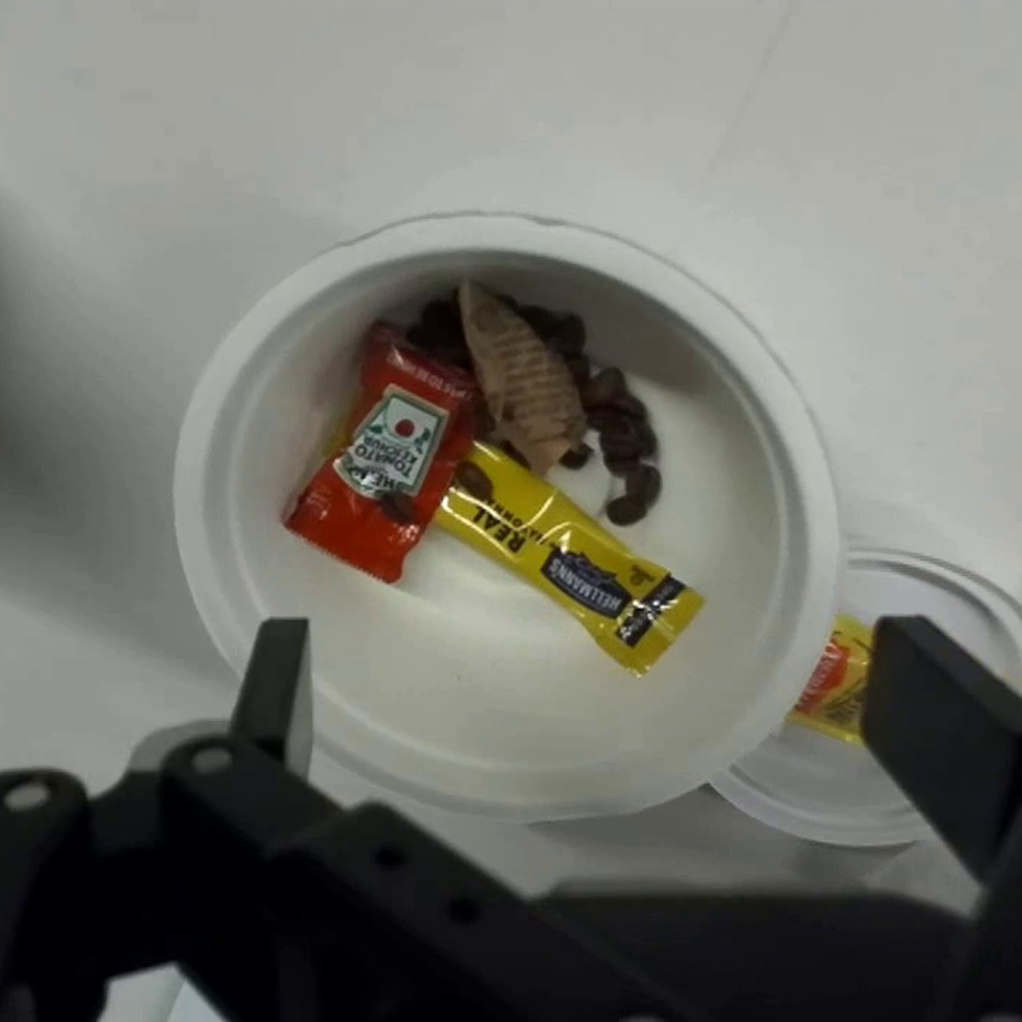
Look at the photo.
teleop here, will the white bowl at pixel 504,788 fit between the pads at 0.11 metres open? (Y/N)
N
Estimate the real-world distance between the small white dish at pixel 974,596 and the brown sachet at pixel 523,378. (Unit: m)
Roughly 0.122 metres in a straight line.
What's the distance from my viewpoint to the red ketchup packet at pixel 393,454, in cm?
Looks like 25.8 centimetres.
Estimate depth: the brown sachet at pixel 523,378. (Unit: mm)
About 240 millimetres from the camera.
